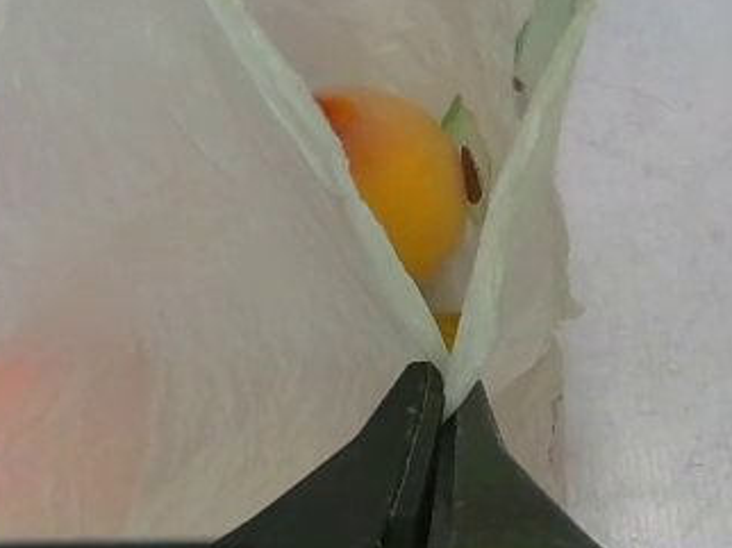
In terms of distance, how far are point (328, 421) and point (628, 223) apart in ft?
0.507

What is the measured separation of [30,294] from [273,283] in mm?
103

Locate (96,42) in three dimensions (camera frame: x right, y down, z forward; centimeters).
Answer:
(-10.8, -9.4, 37.8)

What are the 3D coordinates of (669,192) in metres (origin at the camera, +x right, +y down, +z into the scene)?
(0.134, -0.036, 0.382)

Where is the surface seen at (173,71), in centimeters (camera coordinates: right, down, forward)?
(-7.5, -8.0, 36.5)

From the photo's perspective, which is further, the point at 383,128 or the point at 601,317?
the point at 601,317

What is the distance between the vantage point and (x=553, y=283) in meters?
0.361

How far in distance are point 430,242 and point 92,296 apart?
0.454 ft

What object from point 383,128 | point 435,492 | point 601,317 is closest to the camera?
point 435,492

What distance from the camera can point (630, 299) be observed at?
0.371 metres

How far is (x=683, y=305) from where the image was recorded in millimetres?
369

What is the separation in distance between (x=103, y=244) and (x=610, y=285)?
207 mm

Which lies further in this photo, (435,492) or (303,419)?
(303,419)

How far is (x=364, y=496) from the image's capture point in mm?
91

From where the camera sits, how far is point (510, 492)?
91mm

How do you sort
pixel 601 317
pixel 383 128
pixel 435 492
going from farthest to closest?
pixel 601 317, pixel 383 128, pixel 435 492

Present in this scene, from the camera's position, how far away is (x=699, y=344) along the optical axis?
36.5 cm

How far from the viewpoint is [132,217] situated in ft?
1.191

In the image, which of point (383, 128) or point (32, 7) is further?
point (32, 7)

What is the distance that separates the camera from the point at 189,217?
356mm

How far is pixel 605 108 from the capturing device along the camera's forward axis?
1.287 feet

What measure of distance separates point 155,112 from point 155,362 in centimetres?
9.9
